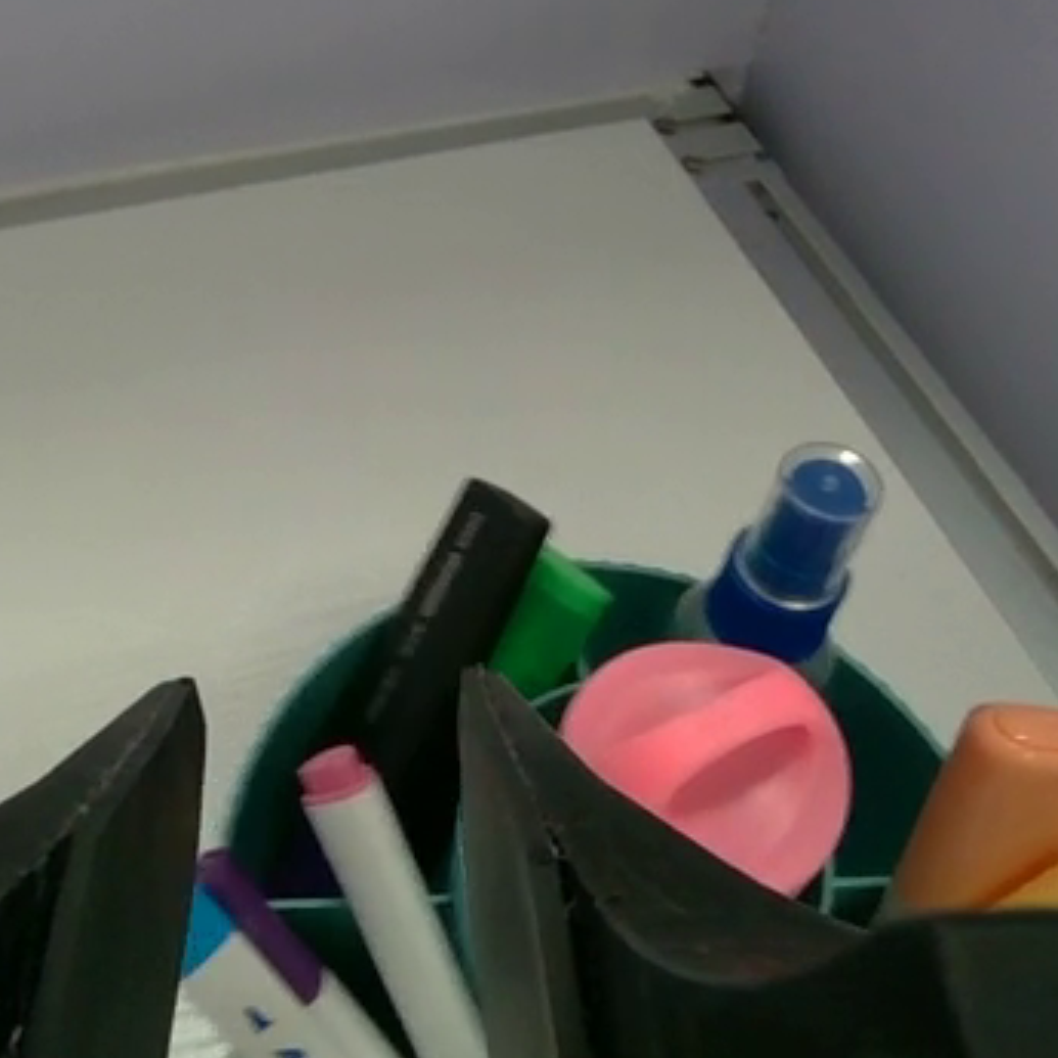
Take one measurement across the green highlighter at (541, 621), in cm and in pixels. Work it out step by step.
Physical size ~ 1.5 cm
Edge pixels: (517, 610), (587, 643)
Size in pixels = sqrt((587 - 517)**2 + (643 - 610)**2) = 77 px
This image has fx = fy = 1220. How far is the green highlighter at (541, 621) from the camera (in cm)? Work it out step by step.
Depth = focal length * physical size / size in pixels = 1220 * 1.5 / 77 = 23.8 cm
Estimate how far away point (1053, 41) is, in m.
0.40
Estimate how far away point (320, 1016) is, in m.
0.20
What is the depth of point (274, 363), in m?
0.43
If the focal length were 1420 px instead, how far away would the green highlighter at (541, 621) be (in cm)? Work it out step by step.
Depth = focal length * physical size / size in pixels = 1420 * 1.5 / 77 = 27.7 cm
